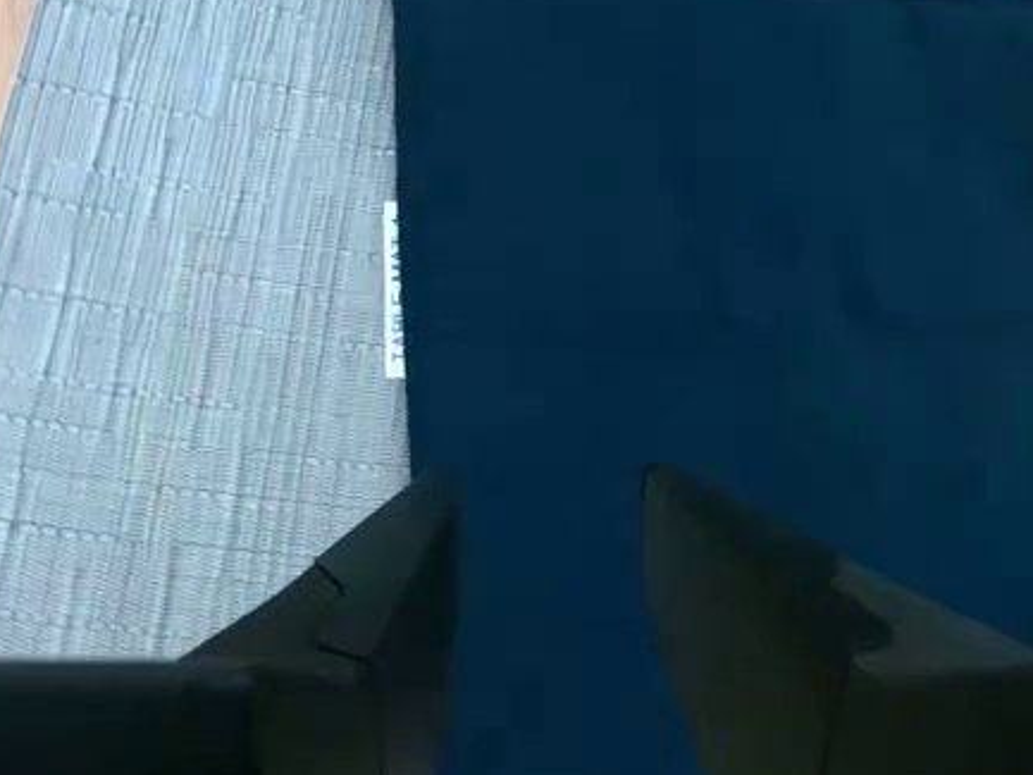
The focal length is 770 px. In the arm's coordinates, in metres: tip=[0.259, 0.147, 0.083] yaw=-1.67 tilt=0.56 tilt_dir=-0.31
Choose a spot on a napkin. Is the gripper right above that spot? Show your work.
Napkin: at (757, 213)
Going straight down, the gripper lands at: (463, 500)
Error right in the picture: about 0.086 m
Error up in the picture: about 0.084 m
Picture right, in the arm's axes = (cos(yaw), sin(yaw)) = (cos(-1.67), sin(-1.67)) = (-0.099, -0.995)
Picture up, in the arm's axes = (-sin(yaw), cos(yaw)) = (0.995, -0.099)
Move = error right * picture right + error up * picture up = 0.086 * (-0.099, -0.995) + 0.084 * (0.995, -0.099) = (0.075, -0.094) m
Target = tip + move = (0.259, 0.147) + (0.075, -0.094) = (0.334, 0.053) m
Length of the move = sqrt(0.075^2 + (-0.094)^2) = 0.120 m
Lined up (within 0.02 m)? 0.120 >= 0.02, so no
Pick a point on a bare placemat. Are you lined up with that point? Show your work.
Bare placemat: at (158, 287)
Going straight down, the gripper lands at: (463, 500)
Error right in the picture: about -0.080 m
Error up in the picture: about 0.053 m
Picture right, in the arm's axes = (cos(yaw), sin(yaw)) = (cos(-1.67), sin(-1.67)) = (-0.099, -0.995)
Picture up, in the arm's axes = (-sin(yaw), cos(yaw)) = (0.995, -0.099)
Move = error right * picture right + error up * picture up = -0.080 * (-0.099, -0.995) + 0.053 * (0.995, -0.099) = (0.061, 0.074) m
Target = tip + move = (0.259, 0.147) + (0.061, 0.074) = (0.320, 0.221) m
Length of the move = sqrt(0.061^2 + 0.074^2) = 0.096 m
Lined up (within 0.02 m)? 0.096 >= 0.02, so no
